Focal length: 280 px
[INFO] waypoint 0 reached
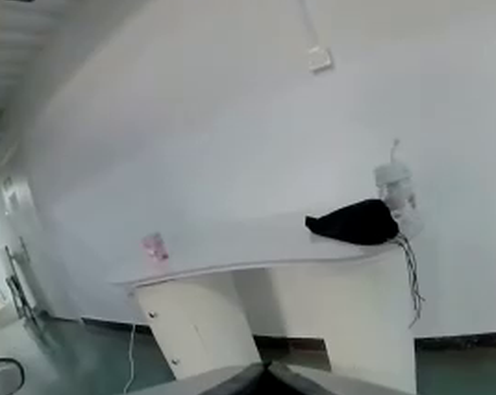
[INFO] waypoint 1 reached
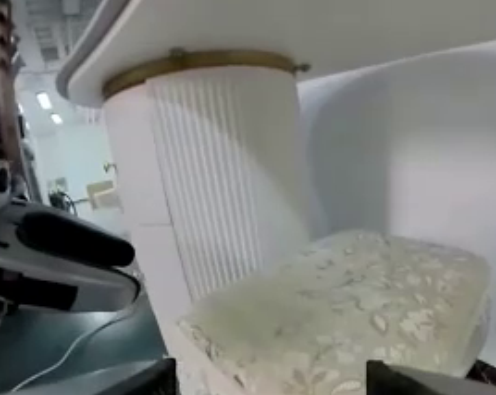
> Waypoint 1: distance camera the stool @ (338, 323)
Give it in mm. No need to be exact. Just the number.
219
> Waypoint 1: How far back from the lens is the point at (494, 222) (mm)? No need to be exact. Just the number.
421
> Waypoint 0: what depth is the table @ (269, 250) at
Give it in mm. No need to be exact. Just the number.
759
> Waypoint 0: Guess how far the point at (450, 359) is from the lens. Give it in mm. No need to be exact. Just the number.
875
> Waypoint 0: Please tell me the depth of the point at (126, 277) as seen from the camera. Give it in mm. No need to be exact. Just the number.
910
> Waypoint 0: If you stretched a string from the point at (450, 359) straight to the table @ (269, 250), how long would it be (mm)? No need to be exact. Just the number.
941
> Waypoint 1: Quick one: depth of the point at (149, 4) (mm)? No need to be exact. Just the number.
254
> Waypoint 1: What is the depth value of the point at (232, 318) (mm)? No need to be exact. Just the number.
253
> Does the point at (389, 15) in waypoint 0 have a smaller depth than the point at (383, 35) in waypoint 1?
no
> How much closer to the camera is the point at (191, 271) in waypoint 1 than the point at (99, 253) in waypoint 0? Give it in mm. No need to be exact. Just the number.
1495
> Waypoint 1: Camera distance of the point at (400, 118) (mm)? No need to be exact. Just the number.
568
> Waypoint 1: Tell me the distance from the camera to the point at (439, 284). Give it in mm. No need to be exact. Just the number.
244
